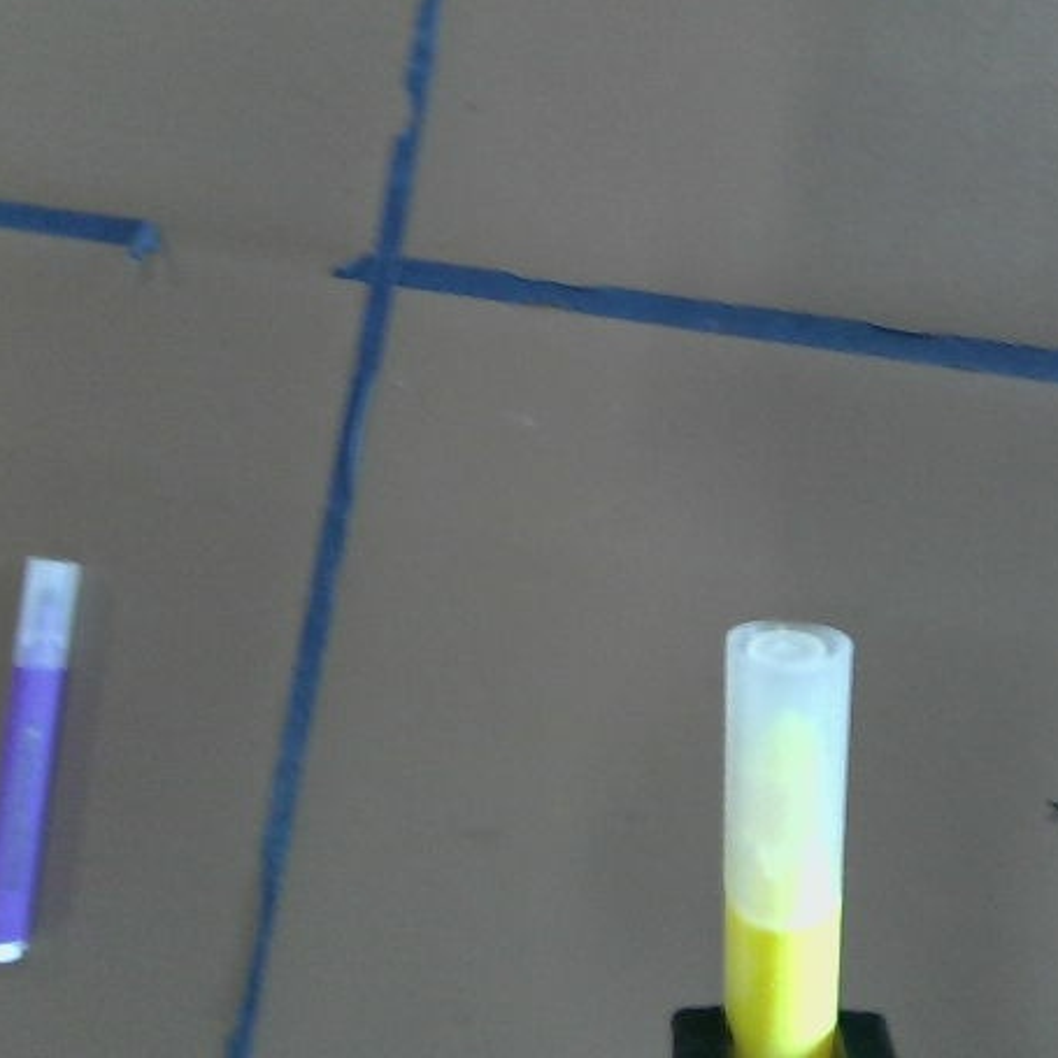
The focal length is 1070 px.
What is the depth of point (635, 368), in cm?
33.8
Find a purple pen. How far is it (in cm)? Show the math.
Pixel: (24, 754)
Edge pixels: (0, 964), (54, 561)
Span in the image = √((54 - 0)² + (964 - 561)²) = 407 px
Real span ≈ 13.6 cm
Depth = focal length · real span / span in the image = 1070 · 13.6 / 407 = 35.8 cm
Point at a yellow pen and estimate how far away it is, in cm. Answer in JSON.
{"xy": [789, 875], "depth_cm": 13.1}
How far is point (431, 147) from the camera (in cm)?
35.8
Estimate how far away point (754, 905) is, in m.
0.13
